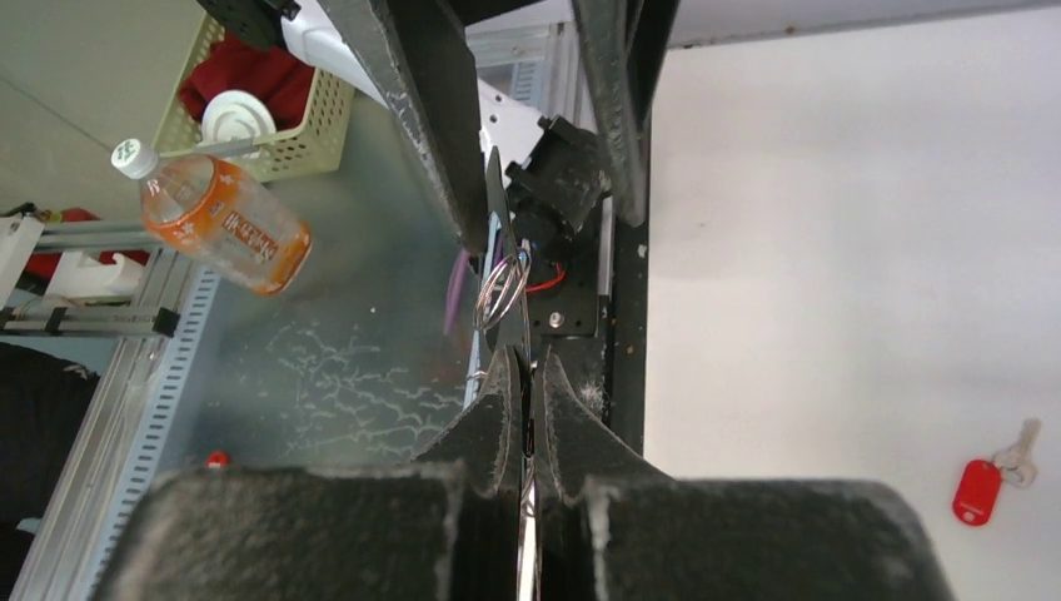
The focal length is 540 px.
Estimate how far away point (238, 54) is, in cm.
68.4
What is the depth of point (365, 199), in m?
0.631
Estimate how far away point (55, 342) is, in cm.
68.5
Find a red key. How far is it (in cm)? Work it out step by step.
Pixel: (981, 478)
Opposite edges: (966, 523), (989, 461)
Apparent size = sqrt((989 - 966)**2 + (523 - 461)**2) = 66 px
Real size ~ 4.8 cm
Depth = focal length * real size / apparent size = 540 * 4.8 / 66 = 39.3 cm
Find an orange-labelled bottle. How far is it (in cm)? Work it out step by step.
Pixel: (212, 212)
Opposite edges: (182, 252), (233, 164)
Apparent size = sqrt((233 - 182)**2 + (252 - 164)**2) = 102 px
Real size ~ 9.4 cm
Depth = focal length * real size / apparent size = 540 * 9.4 / 102 = 49.8 cm
